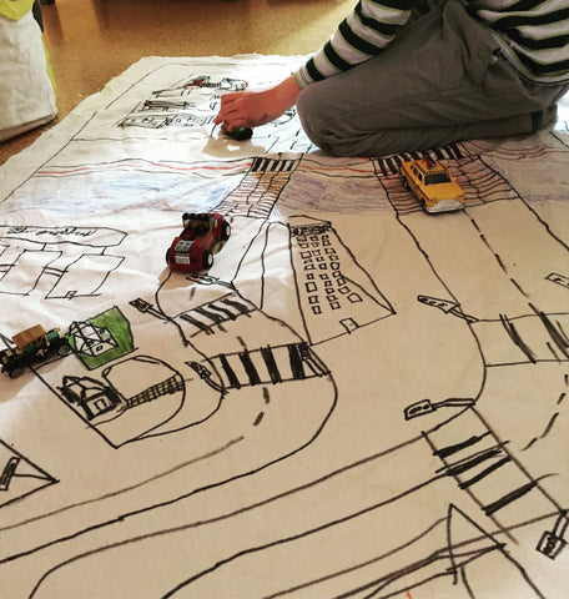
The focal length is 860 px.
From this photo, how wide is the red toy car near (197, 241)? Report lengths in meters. 0.053 meters
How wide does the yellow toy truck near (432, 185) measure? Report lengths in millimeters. 50 millimeters
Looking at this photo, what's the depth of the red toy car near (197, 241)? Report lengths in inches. 39.8 inches
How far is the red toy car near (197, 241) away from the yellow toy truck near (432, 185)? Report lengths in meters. 0.306 meters
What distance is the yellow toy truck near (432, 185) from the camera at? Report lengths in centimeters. 108.4 centimeters
